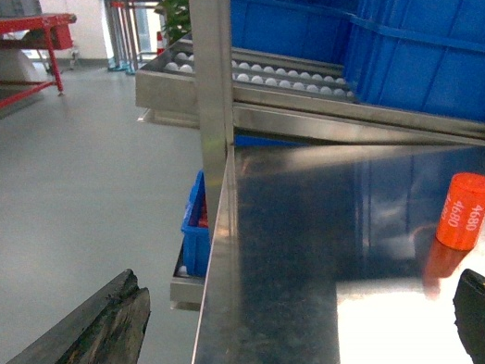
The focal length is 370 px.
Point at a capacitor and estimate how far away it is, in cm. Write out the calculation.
Position in the image: (465, 210)
Opposite edges: (452, 248), (477, 173)
Span in the image = √((477 − 452)² + (248 − 173)²) = 79 px
Physical span ≈ 9.5 cm
Distance = focal length × physical span ÷ span in the image = 370 × 9.5 ÷ 79 = 44.5 cm
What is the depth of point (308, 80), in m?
1.05
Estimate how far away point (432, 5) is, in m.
0.72
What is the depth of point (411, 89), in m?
0.80
